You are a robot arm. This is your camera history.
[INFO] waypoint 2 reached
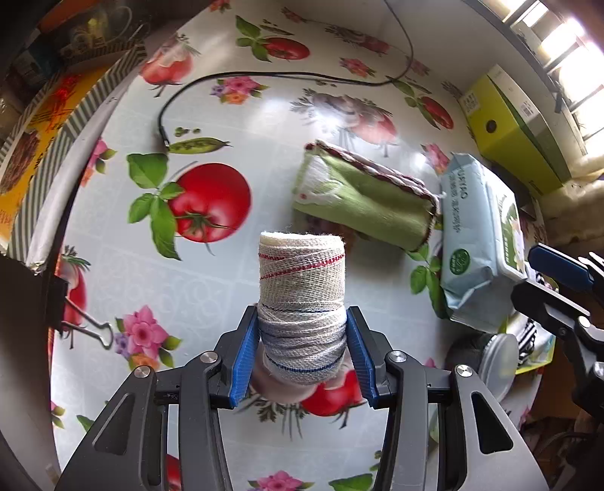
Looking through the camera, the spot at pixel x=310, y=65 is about twenty-three centimetres away.
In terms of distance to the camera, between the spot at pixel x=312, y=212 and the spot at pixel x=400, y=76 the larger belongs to the spot at pixel x=400, y=76.
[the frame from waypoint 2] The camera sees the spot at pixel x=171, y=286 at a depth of fifteen centimetres.
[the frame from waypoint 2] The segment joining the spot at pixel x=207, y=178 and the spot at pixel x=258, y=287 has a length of ten centimetres.
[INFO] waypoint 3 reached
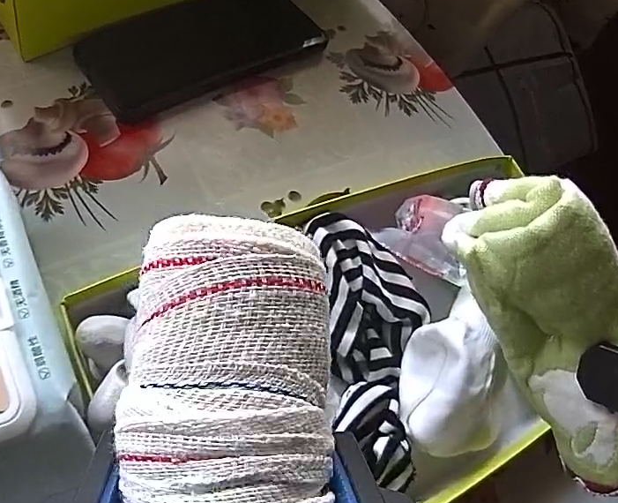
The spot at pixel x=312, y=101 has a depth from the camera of thirty-five centimetres.
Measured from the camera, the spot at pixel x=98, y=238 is twenty-seven centimetres away.
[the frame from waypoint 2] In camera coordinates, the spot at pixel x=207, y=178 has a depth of seventeen centimetres.
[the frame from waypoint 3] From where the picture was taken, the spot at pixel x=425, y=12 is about fifty centimetres away.
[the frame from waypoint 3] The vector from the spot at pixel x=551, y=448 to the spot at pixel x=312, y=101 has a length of twenty-seven centimetres.
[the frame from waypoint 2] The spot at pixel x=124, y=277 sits fourteen centimetres from the camera.
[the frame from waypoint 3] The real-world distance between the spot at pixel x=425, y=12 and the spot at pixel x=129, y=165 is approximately thirty-six centimetres.
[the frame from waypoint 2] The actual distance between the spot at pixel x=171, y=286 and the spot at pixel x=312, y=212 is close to twelve centimetres.
